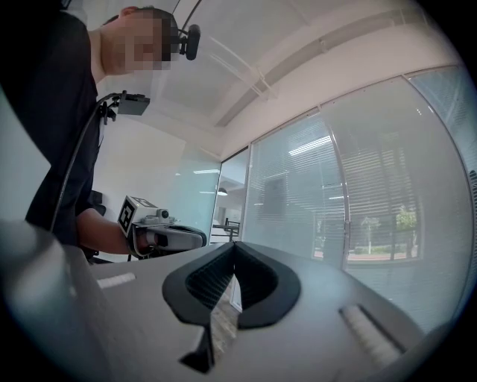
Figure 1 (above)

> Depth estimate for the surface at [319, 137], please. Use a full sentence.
In camera coordinates, the surface at [319, 137] has a depth of 0.81 m.
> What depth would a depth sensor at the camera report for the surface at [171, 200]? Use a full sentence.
The image puts the surface at [171, 200] at a depth of 1.54 m.
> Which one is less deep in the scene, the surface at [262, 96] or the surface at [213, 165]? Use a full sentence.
Of the surface at [262, 96] and the surface at [213, 165], the camera is closer to the surface at [262, 96].
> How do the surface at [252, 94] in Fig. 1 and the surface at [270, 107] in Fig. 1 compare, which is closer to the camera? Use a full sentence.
The surface at [252, 94] in Fig. 1 and the surface at [270, 107] in Fig. 1 differ in depth, and the closer of them is the surface at [270, 107] in Fig. 1.
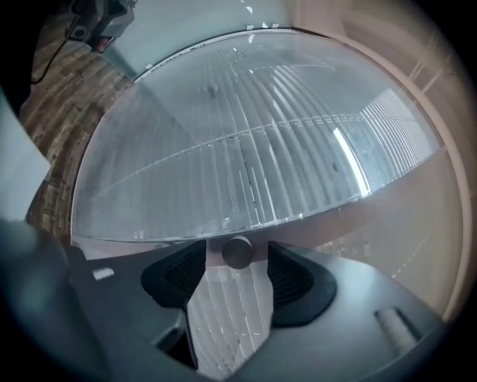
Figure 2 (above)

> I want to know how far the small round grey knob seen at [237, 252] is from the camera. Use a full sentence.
Measured from the camera, the small round grey knob seen at [237, 252] is 0.10 m away.
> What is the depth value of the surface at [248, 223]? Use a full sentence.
The range from the camera to the surface at [248, 223] is 0.13 m.
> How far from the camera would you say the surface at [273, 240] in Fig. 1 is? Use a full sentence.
By my estimate, the surface at [273, 240] in Fig. 1 is 0.94 m from the camera.
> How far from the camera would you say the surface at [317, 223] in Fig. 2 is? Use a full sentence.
The distance from the camera to the surface at [317, 223] in Fig. 2 comes out to 0.10 m.
